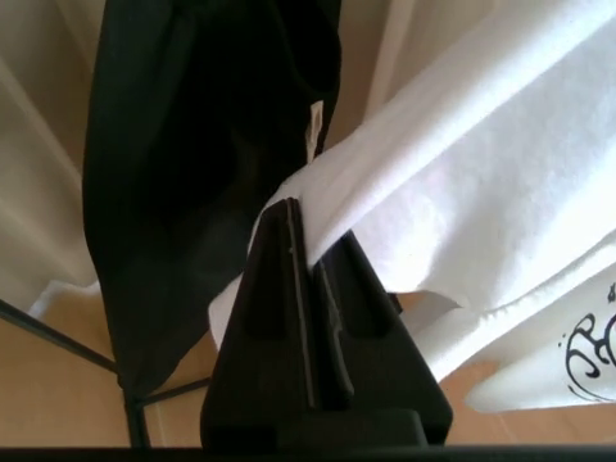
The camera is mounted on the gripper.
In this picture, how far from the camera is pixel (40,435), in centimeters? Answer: Roughly 96.7 centimeters.
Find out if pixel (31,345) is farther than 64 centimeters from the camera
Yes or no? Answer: Yes.
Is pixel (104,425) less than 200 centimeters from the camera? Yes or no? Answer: Yes.
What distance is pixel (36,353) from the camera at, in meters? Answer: Roughly 1.061 meters.
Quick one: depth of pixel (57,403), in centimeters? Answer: Roughly 100.4 centimeters.
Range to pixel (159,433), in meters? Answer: Roughly 0.995 meters.
